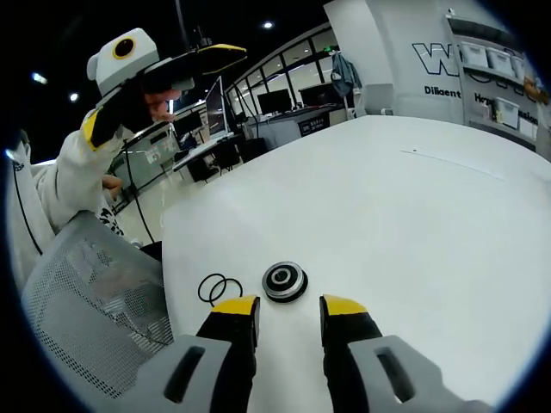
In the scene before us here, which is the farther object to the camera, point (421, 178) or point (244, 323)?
point (421, 178)

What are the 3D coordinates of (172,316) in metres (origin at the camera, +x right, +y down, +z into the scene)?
(-0.142, 0.133, 0.173)

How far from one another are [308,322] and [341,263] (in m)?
0.07

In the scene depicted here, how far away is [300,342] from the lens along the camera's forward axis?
125 millimetres

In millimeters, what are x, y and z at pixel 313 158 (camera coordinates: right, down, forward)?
(80, -143, 474)

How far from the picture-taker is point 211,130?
0.79m

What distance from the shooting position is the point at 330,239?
218mm

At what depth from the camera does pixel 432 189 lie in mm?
226

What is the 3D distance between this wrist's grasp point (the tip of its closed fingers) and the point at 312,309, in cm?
4.3

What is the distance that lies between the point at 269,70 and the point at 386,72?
3.15 metres

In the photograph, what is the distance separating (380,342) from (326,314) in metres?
0.04

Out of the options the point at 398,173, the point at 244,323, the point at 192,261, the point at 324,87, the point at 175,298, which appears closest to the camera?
the point at 244,323

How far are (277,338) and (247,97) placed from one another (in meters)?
5.62

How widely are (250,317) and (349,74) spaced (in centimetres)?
256.4

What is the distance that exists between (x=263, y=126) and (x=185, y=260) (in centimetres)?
244.4

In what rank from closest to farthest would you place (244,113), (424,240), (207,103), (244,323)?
(244,323) → (424,240) → (207,103) → (244,113)

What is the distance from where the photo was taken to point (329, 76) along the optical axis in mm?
2731

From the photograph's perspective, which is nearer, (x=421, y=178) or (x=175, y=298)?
(x=175, y=298)

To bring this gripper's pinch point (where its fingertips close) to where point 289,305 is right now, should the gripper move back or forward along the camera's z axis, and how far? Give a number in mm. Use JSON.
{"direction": "forward", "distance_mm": 33}

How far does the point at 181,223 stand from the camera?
389 millimetres

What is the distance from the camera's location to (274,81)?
3.67 m

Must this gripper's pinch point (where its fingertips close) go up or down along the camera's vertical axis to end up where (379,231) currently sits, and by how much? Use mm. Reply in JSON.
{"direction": "up", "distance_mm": 37}

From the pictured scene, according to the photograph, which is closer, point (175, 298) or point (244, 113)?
point (175, 298)

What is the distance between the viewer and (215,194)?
463 millimetres

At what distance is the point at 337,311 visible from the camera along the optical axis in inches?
3.19

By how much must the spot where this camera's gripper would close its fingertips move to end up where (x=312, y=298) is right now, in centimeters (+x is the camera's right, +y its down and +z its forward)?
(2.3, 2.1, 3.3)

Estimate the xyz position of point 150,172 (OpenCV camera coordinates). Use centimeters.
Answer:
(-388.3, -114.0, 417.7)
